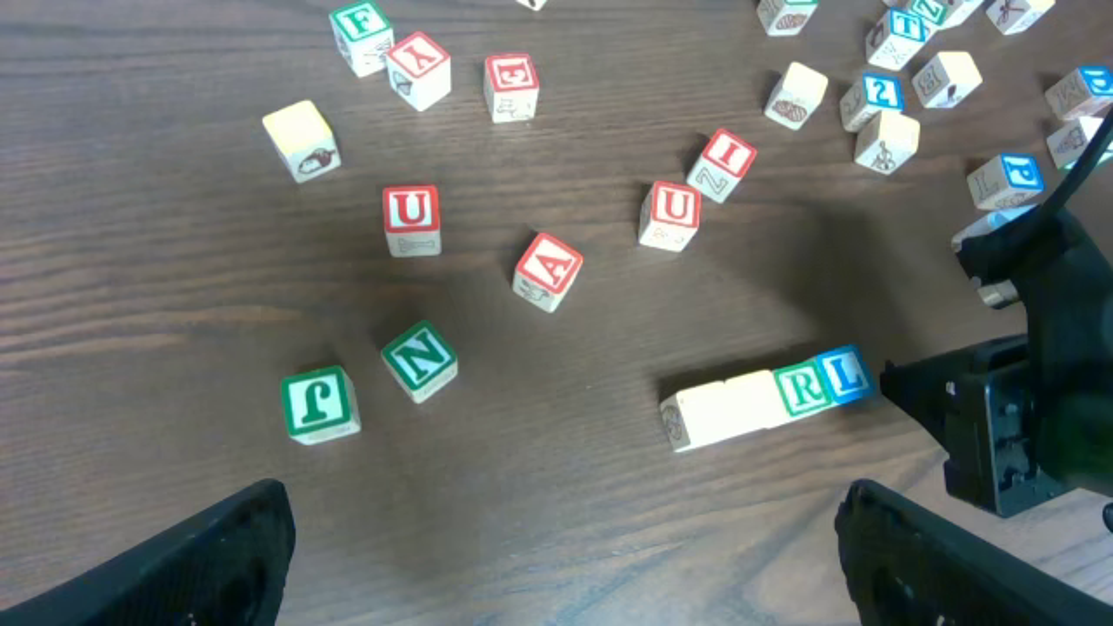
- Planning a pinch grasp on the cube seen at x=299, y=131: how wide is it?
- That'd be about 30 millimetres.
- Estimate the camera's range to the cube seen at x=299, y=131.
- I'd say 323 millimetres.
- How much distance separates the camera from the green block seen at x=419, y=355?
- Maybe 289 millimetres.
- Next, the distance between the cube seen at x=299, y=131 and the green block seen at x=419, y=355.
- Looks like 153 millimetres.
